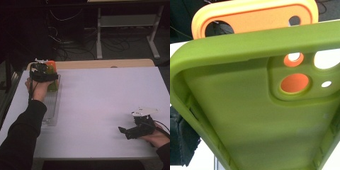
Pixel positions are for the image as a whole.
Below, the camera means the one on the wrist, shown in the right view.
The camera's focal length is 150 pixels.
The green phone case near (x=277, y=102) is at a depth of 7.1 cm.
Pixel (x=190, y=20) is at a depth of 109.3 cm.
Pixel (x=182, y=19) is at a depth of 106.8 cm.
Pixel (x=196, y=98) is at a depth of 6.6 cm.
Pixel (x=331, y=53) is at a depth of 25.1 cm.
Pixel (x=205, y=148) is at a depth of 19.3 cm.
